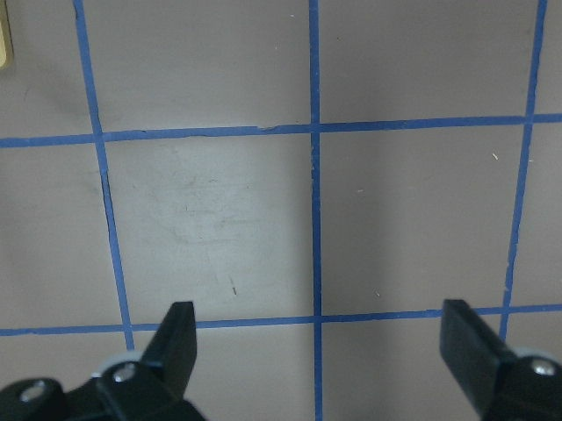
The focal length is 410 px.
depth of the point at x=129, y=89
Looks like 43.9 centimetres.
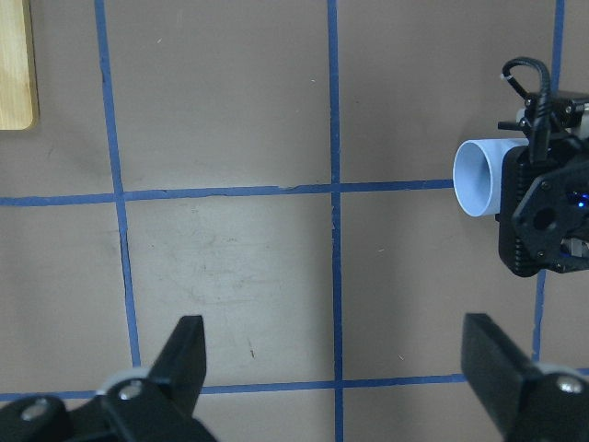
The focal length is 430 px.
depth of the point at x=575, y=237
Looks like 29.2 centimetres.
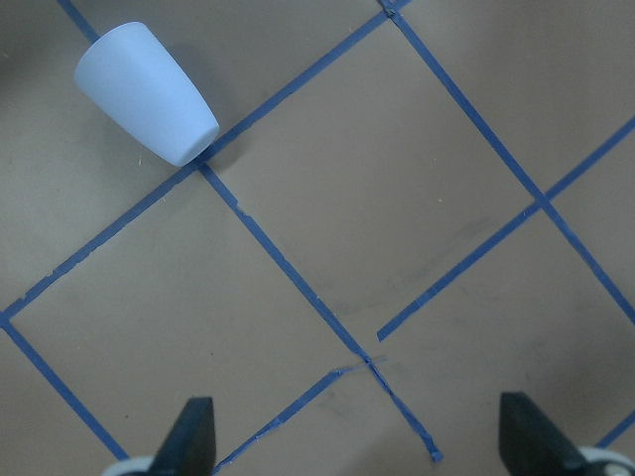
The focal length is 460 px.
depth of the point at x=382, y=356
Looks like 45.8 centimetres.
